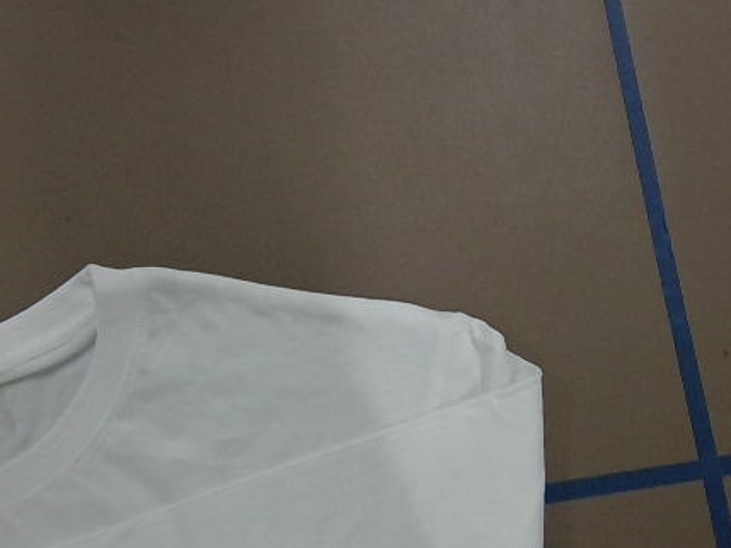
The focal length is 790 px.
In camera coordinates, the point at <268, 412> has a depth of 0.42 m.
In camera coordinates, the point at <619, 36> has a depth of 0.45 m.
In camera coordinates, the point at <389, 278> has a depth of 0.43 m.
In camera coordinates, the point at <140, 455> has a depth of 0.42 m.
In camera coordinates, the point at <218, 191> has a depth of 0.45 m.
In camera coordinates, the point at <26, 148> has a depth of 0.46 m.
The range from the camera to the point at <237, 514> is 0.41 m.
